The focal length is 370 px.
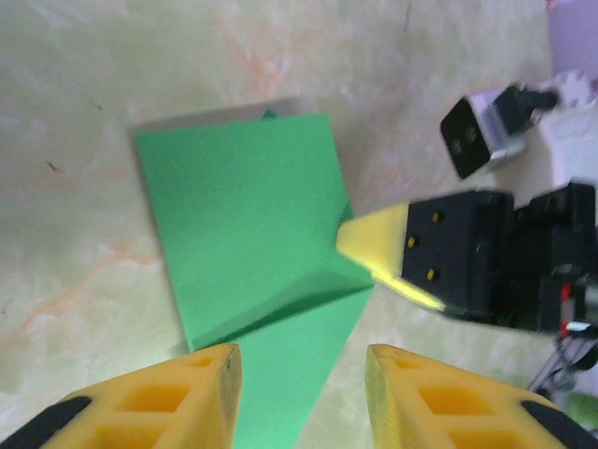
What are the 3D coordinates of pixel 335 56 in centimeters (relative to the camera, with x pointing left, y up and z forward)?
(-2.4, 10.8, 23.7)

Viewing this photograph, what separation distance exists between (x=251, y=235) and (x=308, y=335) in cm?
5.8

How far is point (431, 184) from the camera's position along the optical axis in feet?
1.003

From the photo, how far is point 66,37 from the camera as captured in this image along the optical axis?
0.463 ft

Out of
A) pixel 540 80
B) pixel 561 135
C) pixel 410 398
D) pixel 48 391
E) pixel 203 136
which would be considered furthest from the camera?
pixel 540 80

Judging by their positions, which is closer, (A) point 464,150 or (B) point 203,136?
(B) point 203,136

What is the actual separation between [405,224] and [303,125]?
73 millimetres

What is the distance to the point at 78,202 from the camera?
14.3cm

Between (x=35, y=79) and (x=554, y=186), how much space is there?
0.239m

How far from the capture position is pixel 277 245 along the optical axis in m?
0.180

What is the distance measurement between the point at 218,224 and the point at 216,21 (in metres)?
0.103

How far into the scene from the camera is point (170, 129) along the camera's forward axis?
16.6cm

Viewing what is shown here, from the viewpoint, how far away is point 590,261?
0.145m

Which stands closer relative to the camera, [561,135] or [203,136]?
[203,136]

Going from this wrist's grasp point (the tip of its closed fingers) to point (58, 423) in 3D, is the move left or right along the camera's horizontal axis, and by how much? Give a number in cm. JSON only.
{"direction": "left", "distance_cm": 3.9}

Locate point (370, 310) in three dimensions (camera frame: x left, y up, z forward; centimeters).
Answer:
(-4.9, -5.9, 25.3)

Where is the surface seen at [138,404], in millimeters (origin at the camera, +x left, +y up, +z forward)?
(31, -35, 70)

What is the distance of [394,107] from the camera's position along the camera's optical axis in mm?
276

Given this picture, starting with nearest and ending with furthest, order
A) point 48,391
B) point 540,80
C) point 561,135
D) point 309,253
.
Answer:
point 48,391, point 309,253, point 561,135, point 540,80

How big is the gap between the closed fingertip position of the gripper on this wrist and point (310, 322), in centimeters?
8.9

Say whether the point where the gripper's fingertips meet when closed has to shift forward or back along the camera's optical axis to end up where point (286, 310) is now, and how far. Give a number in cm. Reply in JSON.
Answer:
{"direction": "forward", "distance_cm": 8.5}

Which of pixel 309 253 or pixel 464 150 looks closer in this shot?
pixel 309 253

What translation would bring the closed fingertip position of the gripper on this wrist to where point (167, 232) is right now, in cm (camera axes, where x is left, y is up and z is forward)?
(5.7, 2.6, 6.2)

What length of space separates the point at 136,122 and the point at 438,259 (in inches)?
5.82

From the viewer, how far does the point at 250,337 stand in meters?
0.169

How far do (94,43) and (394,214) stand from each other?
0.485ft

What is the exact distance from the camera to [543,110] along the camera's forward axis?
189mm
